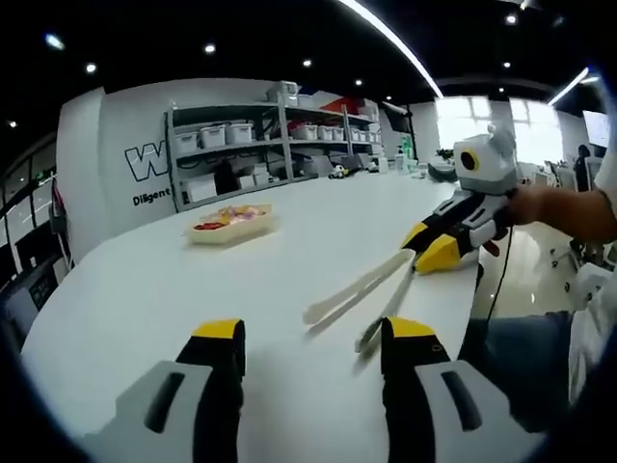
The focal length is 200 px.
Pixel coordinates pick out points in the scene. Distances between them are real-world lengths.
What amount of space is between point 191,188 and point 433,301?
7.599ft

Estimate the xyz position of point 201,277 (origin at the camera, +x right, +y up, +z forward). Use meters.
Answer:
(-0.150, -0.061, 0.239)

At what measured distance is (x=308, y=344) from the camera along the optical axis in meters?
0.127

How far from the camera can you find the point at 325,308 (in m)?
0.151

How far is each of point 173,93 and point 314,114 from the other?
89.21 inches

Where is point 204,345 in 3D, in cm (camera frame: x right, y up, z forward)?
(-5.0, -5.2, 7.3)

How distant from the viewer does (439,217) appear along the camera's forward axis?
21.8cm

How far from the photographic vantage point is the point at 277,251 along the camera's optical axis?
0.297m

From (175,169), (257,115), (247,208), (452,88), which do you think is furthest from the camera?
(452,88)

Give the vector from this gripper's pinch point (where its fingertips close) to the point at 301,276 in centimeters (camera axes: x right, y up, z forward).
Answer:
(-1.1, 0.2, 9.7)

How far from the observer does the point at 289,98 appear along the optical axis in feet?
8.111

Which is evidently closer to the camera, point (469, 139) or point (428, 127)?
point (469, 139)

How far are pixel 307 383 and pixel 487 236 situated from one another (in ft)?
0.686

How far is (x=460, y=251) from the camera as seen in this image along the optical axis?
0.543 ft

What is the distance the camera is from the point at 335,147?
3564 millimetres

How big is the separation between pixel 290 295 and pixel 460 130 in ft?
17.852

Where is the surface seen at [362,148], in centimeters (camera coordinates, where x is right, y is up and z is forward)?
(102.6, 175.8, 394.9)

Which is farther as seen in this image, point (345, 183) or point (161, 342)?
point (345, 183)

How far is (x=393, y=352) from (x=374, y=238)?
23.1 cm

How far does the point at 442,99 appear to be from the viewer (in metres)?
3.532

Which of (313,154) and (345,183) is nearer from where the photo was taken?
(345,183)

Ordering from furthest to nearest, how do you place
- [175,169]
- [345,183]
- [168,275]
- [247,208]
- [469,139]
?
[175,169] > [345,183] > [247,208] > [168,275] > [469,139]

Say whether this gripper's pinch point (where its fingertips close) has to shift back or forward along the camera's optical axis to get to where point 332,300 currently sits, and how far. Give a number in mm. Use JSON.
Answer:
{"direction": "forward", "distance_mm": 31}

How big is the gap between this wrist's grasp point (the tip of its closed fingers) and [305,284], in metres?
0.080

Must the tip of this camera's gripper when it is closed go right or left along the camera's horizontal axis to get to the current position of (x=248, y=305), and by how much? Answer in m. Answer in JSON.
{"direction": "left", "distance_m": 0.059}

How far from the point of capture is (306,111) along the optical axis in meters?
2.724

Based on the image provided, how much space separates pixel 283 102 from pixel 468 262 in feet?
9.506
